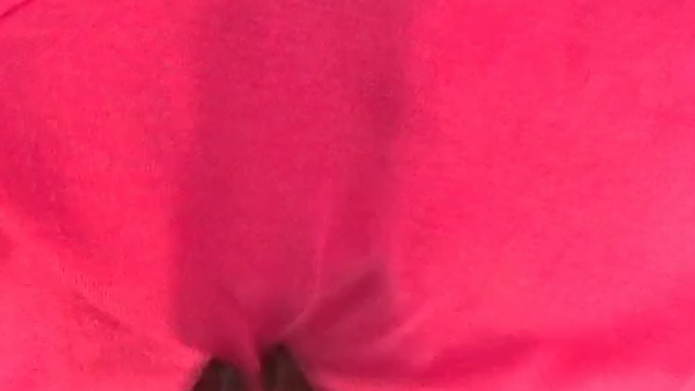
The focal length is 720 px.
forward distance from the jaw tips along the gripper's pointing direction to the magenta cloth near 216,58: 0.018 metres
